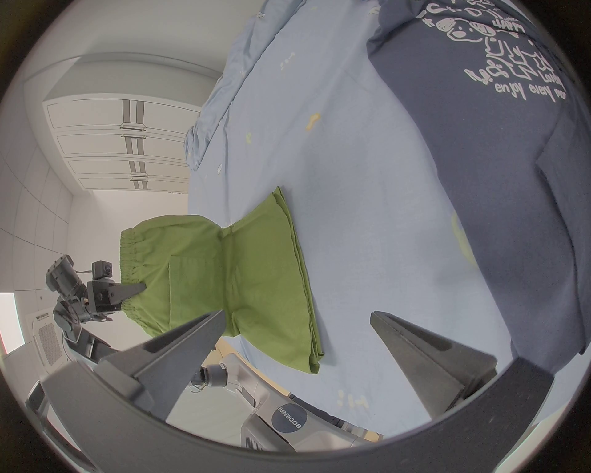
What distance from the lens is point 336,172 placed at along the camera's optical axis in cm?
17.1

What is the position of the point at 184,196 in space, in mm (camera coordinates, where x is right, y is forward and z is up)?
(-1798, 2243, 649)

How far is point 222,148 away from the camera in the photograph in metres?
0.49

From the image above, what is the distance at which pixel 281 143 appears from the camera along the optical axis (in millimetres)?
244

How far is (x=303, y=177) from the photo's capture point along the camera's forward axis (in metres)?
0.21

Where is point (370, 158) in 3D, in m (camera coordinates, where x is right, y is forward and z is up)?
(0.075, 0.141, 0.078)

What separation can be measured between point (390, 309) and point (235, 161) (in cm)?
45.4

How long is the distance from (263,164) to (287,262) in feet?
0.62

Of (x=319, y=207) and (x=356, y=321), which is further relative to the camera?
(x=319, y=207)

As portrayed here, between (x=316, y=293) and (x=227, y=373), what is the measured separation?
51.5 cm

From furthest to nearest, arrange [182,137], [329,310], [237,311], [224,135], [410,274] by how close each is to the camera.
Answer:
1. [182,137]
2. [224,135]
3. [237,311]
4. [329,310]
5. [410,274]

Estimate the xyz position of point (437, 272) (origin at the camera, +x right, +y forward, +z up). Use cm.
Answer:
(11.3, 9.9, -2.8)

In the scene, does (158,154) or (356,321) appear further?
(158,154)

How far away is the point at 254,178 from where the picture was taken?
12.28 inches

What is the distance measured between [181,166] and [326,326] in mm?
2121

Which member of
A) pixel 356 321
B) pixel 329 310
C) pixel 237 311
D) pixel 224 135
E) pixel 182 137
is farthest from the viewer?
pixel 182 137

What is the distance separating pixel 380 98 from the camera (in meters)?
0.12

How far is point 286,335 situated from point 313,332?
0.06 metres

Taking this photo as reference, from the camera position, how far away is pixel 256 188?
11.91 inches

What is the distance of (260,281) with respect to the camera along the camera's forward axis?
0.27 meters

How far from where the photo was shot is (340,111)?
16.0 cm

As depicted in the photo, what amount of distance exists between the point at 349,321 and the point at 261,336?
176mm

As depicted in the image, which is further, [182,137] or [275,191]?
[182,137]
